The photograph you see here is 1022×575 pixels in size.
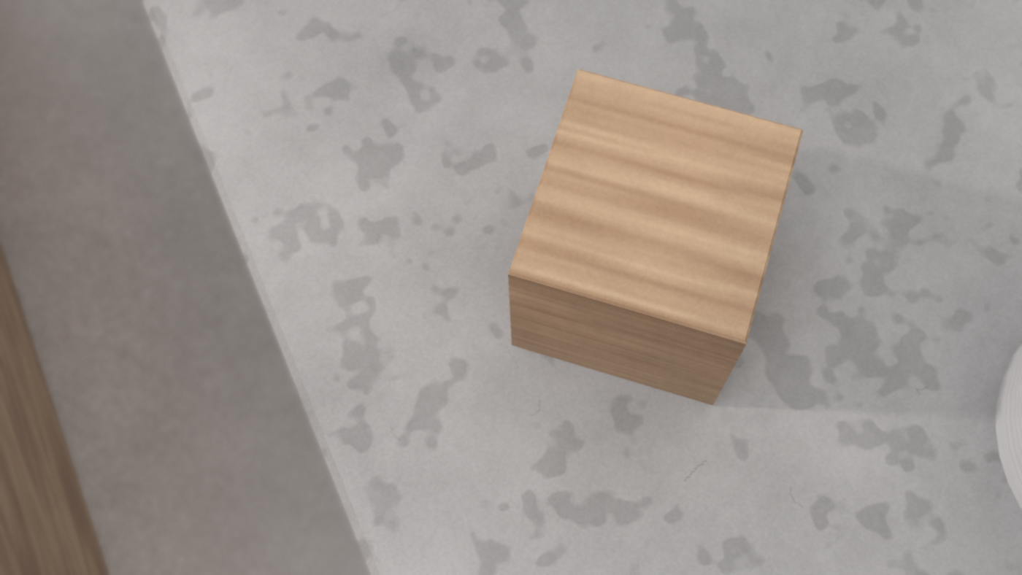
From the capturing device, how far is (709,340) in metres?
0.237

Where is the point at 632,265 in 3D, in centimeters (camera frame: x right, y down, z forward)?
(2.3, -0.4, 23.8)

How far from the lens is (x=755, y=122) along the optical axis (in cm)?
24.8

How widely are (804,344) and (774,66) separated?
7.1 cm

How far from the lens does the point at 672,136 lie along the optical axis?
24.7 cm

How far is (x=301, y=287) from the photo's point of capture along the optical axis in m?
0.287

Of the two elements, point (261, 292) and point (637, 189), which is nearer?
point (637, 189)

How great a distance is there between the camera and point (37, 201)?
1149 millimetres

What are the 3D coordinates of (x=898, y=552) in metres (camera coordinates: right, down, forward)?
(0.082, 0.056, 0.265)

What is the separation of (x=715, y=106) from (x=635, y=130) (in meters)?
0.017

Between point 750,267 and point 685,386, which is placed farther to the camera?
point 685,386

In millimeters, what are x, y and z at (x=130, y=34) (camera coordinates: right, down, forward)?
(-368, -244, 1208)

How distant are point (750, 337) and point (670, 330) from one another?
4.9 cm

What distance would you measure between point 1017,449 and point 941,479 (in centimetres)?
1.7

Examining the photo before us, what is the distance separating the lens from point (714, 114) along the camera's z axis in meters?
0.249

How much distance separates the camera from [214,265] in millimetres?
1125

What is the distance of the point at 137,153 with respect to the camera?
1164 mm

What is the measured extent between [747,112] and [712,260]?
0.075 metres

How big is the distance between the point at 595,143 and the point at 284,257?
0.084 meters

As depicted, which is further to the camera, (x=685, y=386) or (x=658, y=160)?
(x=685, y=386)

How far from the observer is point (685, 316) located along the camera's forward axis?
0.234 meters
